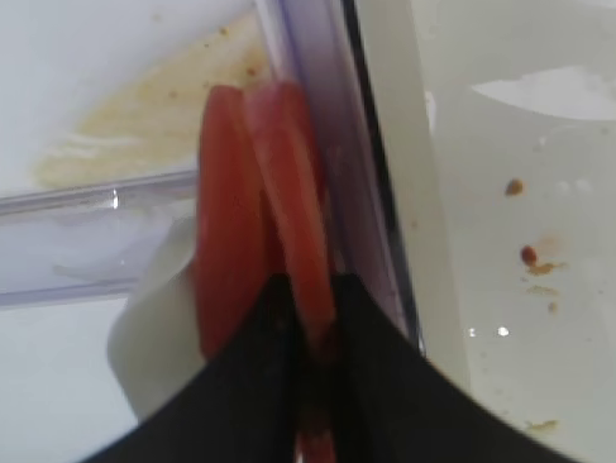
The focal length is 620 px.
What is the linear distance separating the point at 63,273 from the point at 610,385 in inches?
6.12

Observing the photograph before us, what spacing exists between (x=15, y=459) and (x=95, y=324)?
8.3cm

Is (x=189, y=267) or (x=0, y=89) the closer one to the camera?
(x=189, y=267)

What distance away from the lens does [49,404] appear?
216mm

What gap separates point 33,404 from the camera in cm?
21.7

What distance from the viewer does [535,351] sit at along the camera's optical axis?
171 millimetres

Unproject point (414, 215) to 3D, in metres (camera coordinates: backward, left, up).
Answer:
(-0.150, -0.026, 0.004)

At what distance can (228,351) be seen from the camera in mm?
90

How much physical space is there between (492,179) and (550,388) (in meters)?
0.070

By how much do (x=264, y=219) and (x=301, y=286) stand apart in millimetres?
16

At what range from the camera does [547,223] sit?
14.8cm

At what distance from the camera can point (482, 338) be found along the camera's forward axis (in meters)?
0.171

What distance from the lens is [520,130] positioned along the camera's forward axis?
0.446 ft

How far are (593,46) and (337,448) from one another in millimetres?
92

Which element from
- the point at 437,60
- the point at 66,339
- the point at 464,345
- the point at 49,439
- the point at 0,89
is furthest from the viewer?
the point at 49,439

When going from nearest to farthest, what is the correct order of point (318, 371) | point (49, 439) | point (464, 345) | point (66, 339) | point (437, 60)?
1. point (318, 371)
2. point (437, 60)
3. point (464, 345)
4. point (66, 339)
5. point (49, 439)

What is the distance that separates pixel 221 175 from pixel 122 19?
0.165 feet

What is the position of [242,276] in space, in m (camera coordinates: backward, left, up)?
(-0.115, 0.012, -0.008)

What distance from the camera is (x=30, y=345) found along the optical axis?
7.90 inches

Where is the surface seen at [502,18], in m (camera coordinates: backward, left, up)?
(-0.123, -0.040, 0.043)

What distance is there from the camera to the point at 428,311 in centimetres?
16.6

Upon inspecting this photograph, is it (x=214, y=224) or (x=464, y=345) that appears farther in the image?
(x=464, y=345)

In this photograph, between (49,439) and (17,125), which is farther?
(49,439)
